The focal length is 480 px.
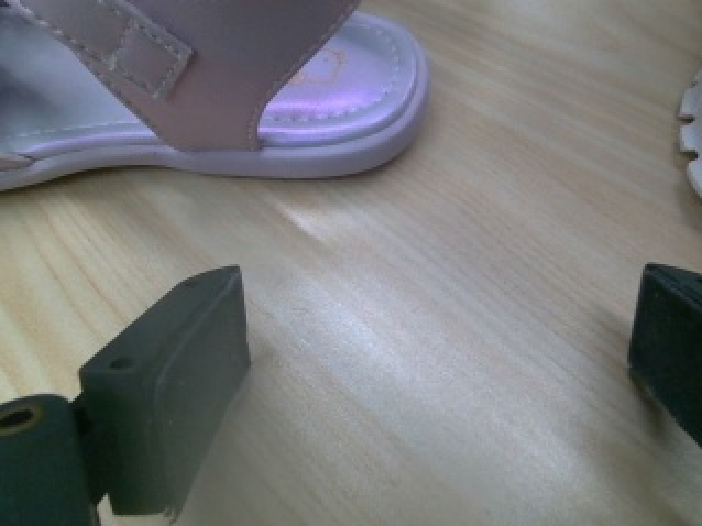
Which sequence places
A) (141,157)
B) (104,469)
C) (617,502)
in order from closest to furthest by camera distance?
(104,469)
(617,502)
(141,157)

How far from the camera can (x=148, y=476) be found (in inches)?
2.48

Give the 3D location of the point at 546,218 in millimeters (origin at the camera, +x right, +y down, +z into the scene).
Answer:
(49, -11, 115)

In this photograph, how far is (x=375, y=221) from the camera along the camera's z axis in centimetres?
12.0

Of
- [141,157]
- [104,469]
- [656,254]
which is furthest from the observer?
[141,157]

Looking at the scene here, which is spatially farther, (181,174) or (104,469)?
(181,174)

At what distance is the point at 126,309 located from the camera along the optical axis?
0.116m

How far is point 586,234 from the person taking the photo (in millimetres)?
112

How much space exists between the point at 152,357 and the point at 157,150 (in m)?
0.079

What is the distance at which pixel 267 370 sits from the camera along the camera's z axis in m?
0.105

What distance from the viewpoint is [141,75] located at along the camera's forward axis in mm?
93

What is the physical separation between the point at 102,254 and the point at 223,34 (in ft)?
0.218

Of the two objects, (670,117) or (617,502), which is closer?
(617,502)

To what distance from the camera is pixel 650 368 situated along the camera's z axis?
79mm

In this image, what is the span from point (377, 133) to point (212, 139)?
3.9cm

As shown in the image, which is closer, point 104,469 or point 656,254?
point 104,469

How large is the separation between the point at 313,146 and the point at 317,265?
2.9cm

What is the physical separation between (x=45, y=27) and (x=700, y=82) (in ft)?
0.508

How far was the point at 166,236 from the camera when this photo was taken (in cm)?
12.5

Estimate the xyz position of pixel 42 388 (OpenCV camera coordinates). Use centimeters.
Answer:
(-6.6, 2.7, 10.9)

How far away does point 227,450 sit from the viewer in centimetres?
9.8

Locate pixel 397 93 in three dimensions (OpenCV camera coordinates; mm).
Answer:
(12, -43, 120)
